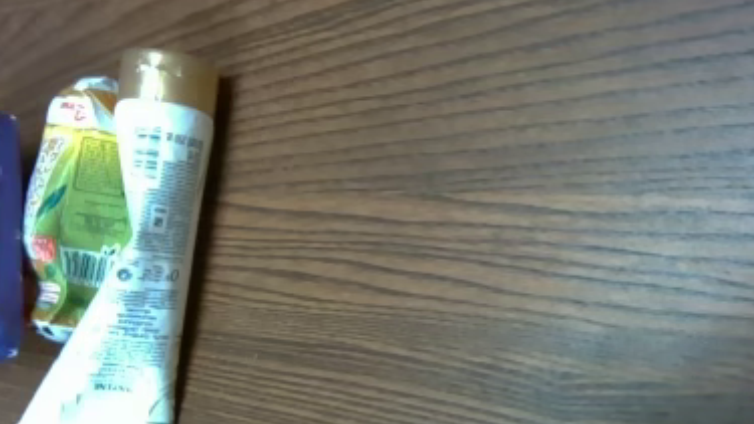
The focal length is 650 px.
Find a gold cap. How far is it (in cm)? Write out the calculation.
Pixel: (169, 77)
Endpoints: (121, 69), (216, 88)
Span in pixels = √((216 - 121)² + (88 - 69)²) = 97 px
Real span ≈ 4.5 cm
Depth = focal length · real span / span in pixels = 650 · 4.5 / 97 = 30.2 cm
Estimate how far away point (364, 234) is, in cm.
30.9
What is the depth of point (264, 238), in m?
0.334
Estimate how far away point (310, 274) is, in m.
0.322
